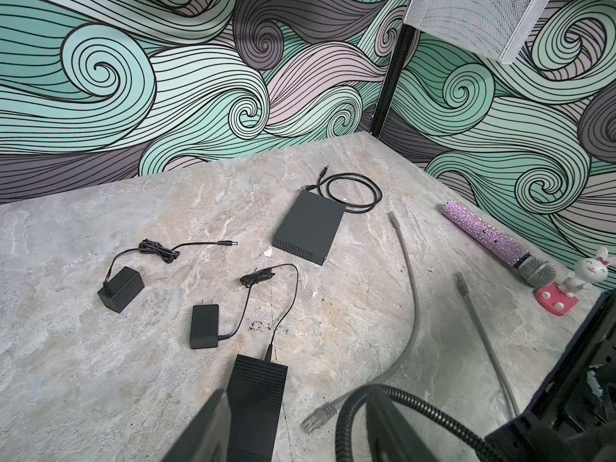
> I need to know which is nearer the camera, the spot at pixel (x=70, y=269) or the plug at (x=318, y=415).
the plug at (x=318, y=415)
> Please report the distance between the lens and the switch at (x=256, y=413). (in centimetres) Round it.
29 cm
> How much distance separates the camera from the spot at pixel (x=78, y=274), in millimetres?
399 mm
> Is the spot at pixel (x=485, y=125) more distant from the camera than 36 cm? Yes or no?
yes
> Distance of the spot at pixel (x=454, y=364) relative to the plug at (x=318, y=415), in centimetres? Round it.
22 cm
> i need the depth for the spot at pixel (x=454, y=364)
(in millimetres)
405 mm
